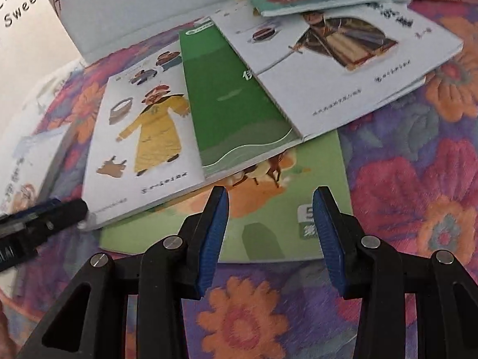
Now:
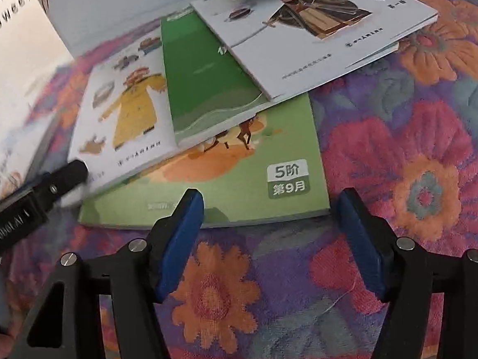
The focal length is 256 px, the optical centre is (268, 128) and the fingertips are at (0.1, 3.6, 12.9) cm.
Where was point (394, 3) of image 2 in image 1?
[421, 31]
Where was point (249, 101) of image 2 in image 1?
[279, 137]
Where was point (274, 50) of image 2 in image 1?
[303, 81]
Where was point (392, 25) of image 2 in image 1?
[419, 57]
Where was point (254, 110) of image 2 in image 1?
[283, 147]
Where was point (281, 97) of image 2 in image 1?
[312, 135]
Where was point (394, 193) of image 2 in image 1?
[418, 234]
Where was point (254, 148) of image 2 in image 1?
[284, 186]
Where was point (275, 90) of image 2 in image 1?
[306, 127]
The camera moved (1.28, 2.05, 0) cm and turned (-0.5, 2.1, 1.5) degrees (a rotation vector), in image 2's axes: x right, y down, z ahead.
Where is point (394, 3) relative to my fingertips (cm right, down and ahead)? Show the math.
Match in image 1: (421, 31)
Lens distortion: too large to triangulate
Depth by eye ≈ 18.4 cm
Right of the camera ≈ 11.0 cm
Down from the camera ≈ -10.9 cm
From the fingertips = (right, down, depth) − fingertips = (11.0, -10.9, 18.4) − (0.1, 3.6, 12.9) = (10.9, -14.5, 5.5) cm
Would closing now pinch that exact spot? no
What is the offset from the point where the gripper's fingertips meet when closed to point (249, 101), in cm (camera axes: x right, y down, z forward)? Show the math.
Match in image 1: (279, 137)
Lens distortion: small
Without the rotation = (279, 137) rotated by (0.5, -2.1, -1.5) degrees = (270, 135)
Disparity in y = 135 − 101 = 34 px
Pixels from centre = 135 − 128 = 7 px
Depth = (focal length × move down − pixels from centre × move ahead) / disparity = (256 × 2.05 − 7 × 0) / 34 = (524.8 − 0) / 34 = 524.8 / 34 = 15.4 cm
Right of the camera = (x − centre x) × depth / focal length = (249 − 268) × 15.4 / 256 = -1.1 cm
Down from the camera = (y − centre y) × depth / focal length = (101 − 128) × 15.4 / 256 = -1.6 cm
From the fingertips = (right, down, depth) − fingertips = (-1.1, -1.6, 15.4) − (0.1, 3.6, 12.9) = (-1.2, -5.2, 2.5) cm
Would closing now pinch that exact spot? no
